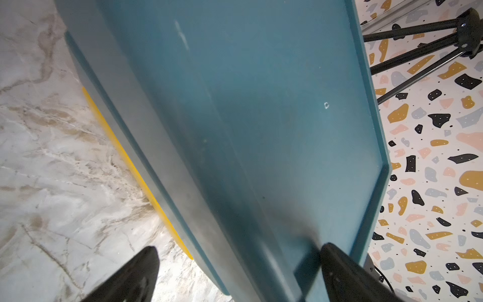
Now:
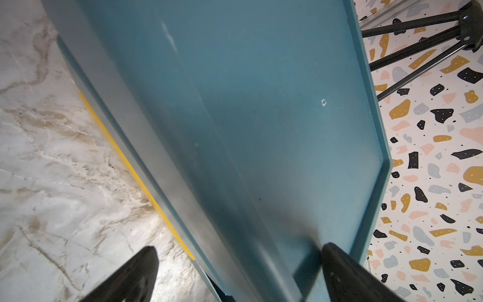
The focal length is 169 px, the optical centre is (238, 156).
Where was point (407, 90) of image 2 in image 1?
[406, 94]
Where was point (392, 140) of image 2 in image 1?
[390, 143]
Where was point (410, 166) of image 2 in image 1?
[407, 169]
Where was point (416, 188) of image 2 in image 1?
[413, 191]
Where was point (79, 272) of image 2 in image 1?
[80, 271]
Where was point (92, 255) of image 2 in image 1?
[94, 253]
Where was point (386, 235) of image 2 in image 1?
[383, 238]
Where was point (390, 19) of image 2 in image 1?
[390, 25]
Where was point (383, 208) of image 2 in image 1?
[381, 211]
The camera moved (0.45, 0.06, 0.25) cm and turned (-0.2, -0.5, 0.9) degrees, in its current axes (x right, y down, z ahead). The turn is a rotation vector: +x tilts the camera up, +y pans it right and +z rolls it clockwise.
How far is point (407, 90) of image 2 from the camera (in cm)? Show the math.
In image 1: (406, 94)
Lens distortion: small
Corrected for the turn = (406, 94) rotated by (0.2, 0.5, -0.9) degrees = (408, 90)
Parallax in x = 408 - 407 = 1 px, too small to triangulate
Estimated depth ~ 54.9 cm
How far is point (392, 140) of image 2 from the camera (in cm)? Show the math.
In image 1: (390, 143)
Lens distortion: small
Corrected for the turn = (390, 143) rotated by (0.2, 0.5, -0.9) degrees = (393, 140)
Parallax in x = 393 - 392 = 1 px, too small to triangulate
Estimated depth ~ 59.4 cm
